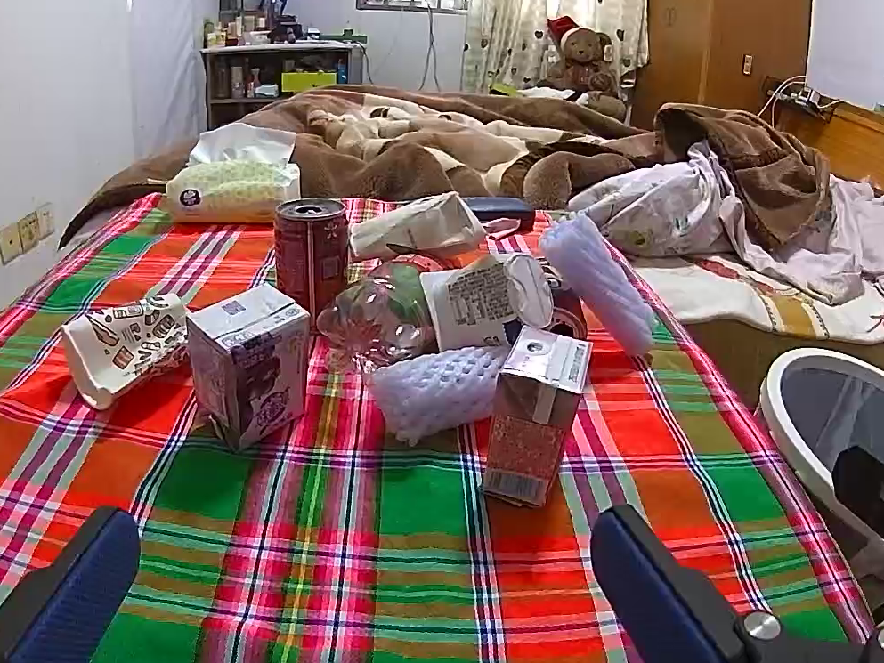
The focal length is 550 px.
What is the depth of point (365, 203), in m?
0.626
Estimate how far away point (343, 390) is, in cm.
32.6
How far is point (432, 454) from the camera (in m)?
0.280
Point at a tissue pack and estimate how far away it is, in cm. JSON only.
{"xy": [236, 180], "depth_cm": 55.8}
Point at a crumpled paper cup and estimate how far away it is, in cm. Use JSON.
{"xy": [124, 346], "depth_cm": 32.0}
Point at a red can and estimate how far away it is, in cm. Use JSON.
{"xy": [310, 251], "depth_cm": 35.0}
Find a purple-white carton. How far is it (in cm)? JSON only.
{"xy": [249, 368], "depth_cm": 25.3}
